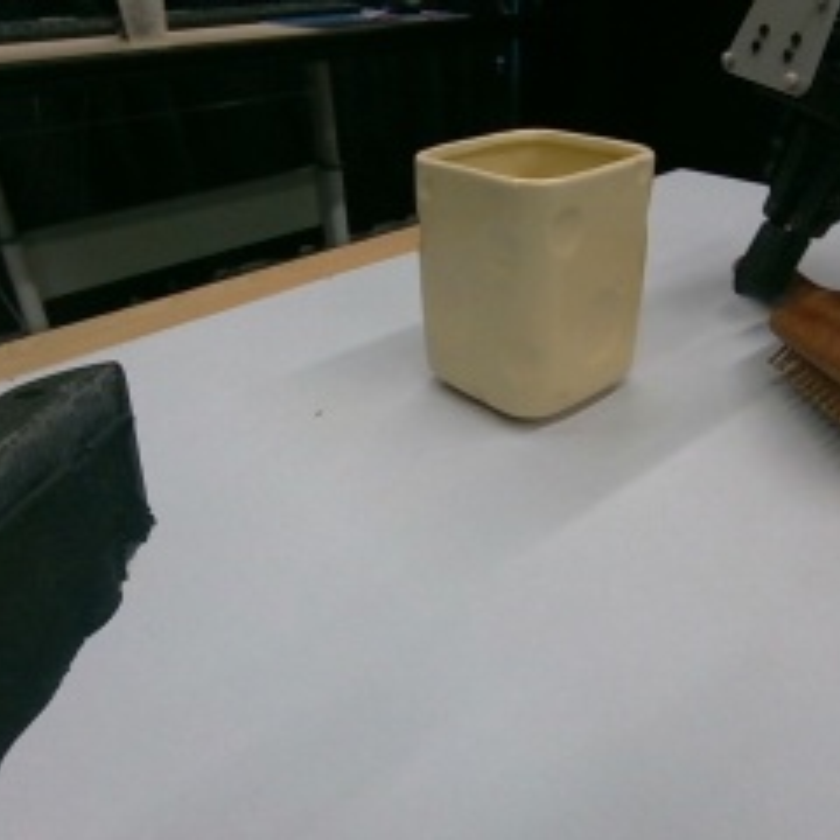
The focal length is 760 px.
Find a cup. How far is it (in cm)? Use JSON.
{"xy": [530, 197], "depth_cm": 28.6}
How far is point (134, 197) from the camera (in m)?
1.888
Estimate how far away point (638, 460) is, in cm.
32.3
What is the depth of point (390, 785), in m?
0.198
